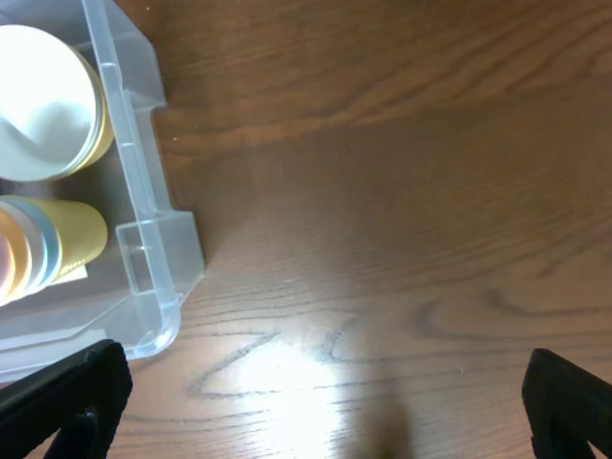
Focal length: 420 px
How far forward, along the gripper's axis, is the yellow cup at [78, 222] from the tips of the jaws? Roughly 24.2 cm
How far forward, along the gripper's axis, is the white bowl at [22, 101] from the tips of the jaws? Roughly 28.4 cm
Which direction along the image's vertical axis must the gripper shift to point at the white bowl at [22, 101]? Up
What's the left-right separation from the fingertips to the white bowl at [22, 101]? Left: 25.3 cm
I need to line up with the yellow cup at [78, 222]. How far sideways? Left: 20.5 cm
